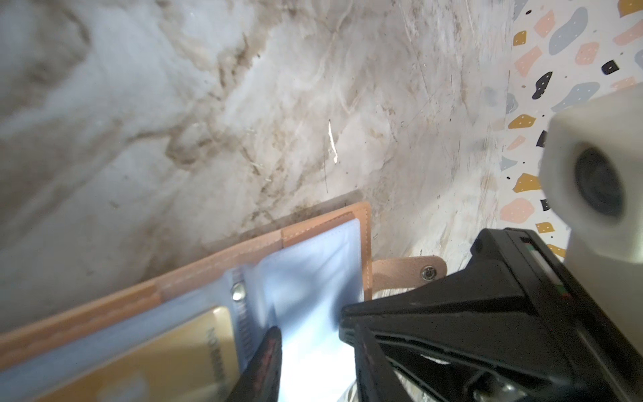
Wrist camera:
The distance between the lens and the spot at pixel (238,211) is 8.3 centimeters.
Of the two, the spot at pixel (275,381) and the spot at pixel (73,61), the farther is the spot at pixel (275,381).
Seen from the camera, the spot at pixel (341,88) lies at a depth of 11.3 centimeters.
The distance from the camera to the spot at pixel (539,78) exceeds that to the spot at pixel (336,136) by 31.9 centimeters.
The spot at pixel (298,289) is at a depth of 10.0 centimeters.
The spot at pixel (73,61) lies at a distance from the spot at pixel (341,88) of about 9.5 centimeters.
